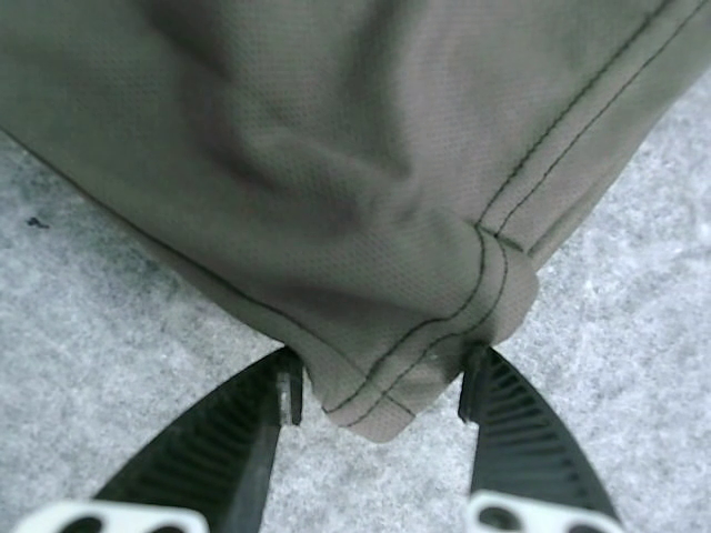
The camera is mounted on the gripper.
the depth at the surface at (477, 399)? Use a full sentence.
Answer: The distance between the lens and the surface at (477, 399) is 10.6 centimetres.
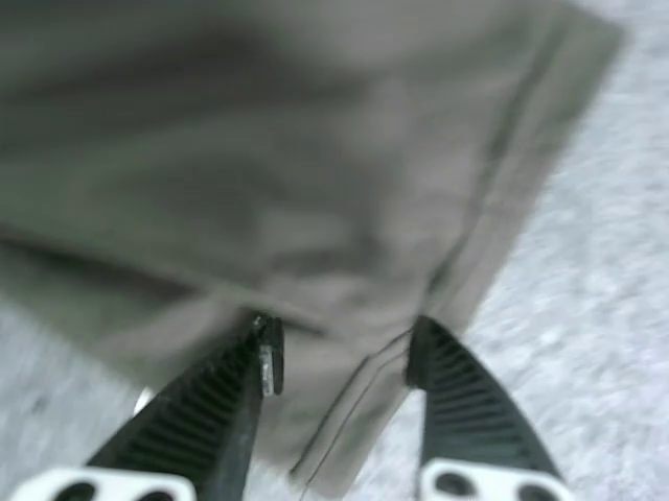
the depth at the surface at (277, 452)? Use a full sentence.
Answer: The distance between the lens and the surface at (277, 452) is 16.8 centimetres.
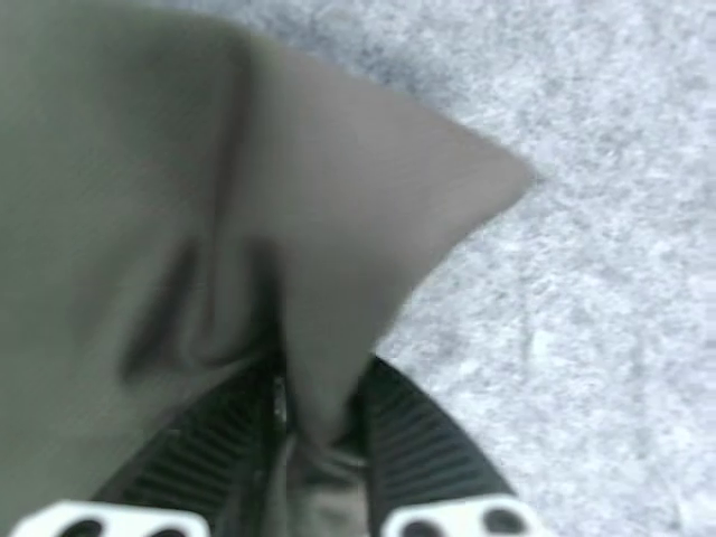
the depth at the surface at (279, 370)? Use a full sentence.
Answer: The distance between the lens and the surface at (279, 370) is 11.8 centimetres.
